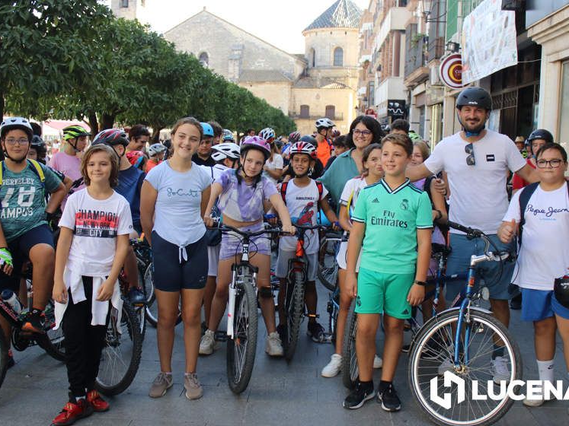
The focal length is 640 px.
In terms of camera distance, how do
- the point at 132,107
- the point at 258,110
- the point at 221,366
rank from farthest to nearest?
1. the point at 258,110
2. the point at 132,107
3. the point at 221,366

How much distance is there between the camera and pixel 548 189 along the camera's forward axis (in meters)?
4.43

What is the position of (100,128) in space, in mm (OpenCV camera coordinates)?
(-5857, -2709, 20543)

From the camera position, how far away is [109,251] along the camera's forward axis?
4304 millimetres

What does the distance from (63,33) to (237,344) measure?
5434mm

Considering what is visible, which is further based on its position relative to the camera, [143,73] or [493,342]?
[143,73]

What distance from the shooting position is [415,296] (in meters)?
4.21

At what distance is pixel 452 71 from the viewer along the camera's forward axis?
16971mm

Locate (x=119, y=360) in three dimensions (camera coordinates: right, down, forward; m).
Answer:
(-1.21, 1.08, 4.73)

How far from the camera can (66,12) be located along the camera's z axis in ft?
26.8

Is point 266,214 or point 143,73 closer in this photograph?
point 266,214

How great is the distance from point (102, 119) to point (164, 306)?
16.8 metres

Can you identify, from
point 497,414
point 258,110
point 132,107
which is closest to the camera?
point 497,414

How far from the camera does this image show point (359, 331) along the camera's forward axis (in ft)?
14.4

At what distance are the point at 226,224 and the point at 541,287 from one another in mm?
2545

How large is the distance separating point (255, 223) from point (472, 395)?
225 cm

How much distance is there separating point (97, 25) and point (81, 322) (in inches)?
230

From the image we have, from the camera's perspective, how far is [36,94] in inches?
325

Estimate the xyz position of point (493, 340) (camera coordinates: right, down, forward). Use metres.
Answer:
(1.37, 0.84, 4.24)

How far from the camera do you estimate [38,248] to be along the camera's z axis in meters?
4.82

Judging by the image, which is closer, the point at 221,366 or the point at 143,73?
the point at 221,366

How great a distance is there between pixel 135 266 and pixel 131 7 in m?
77.9

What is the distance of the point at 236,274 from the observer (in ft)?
16.2
